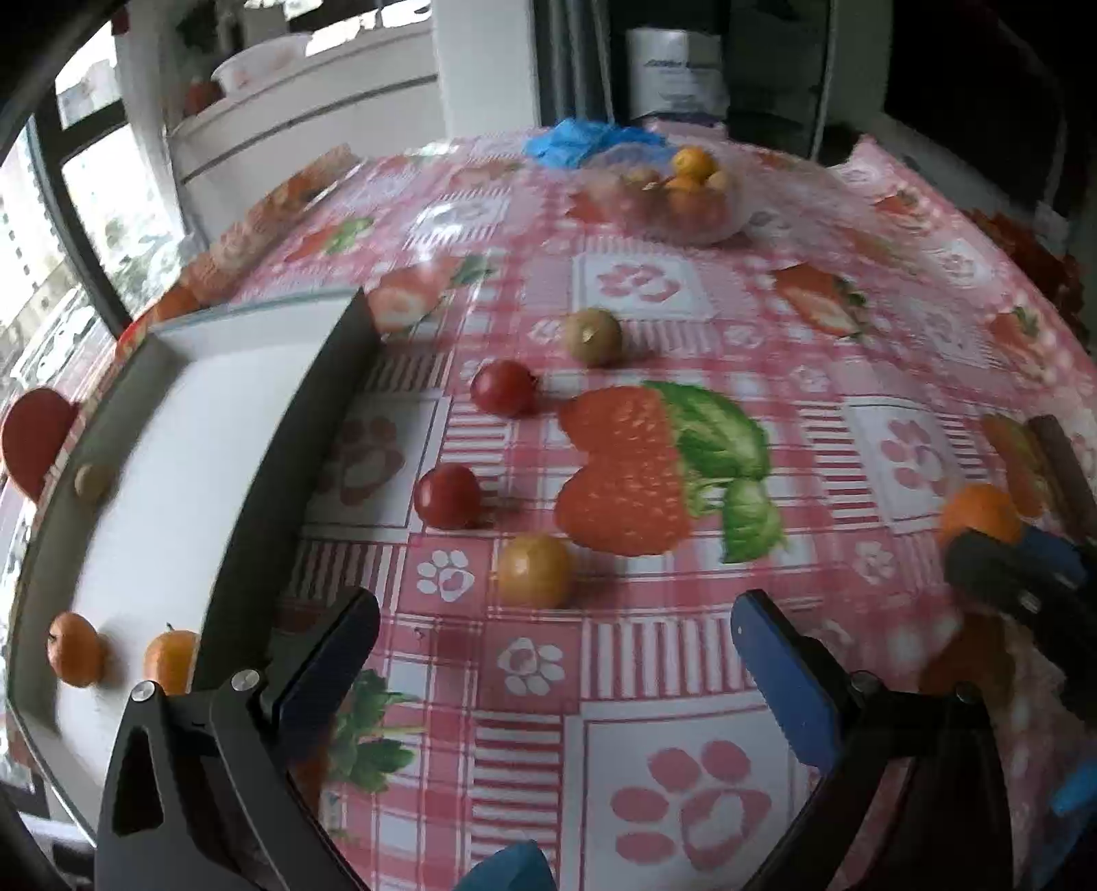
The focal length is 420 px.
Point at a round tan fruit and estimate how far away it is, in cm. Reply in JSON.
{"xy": [592, 332], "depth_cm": 16.8}
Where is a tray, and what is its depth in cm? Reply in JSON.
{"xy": [214, 425], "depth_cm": 17.8}
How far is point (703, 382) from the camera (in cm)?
17.8
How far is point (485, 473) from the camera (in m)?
0.157
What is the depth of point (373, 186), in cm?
38.6
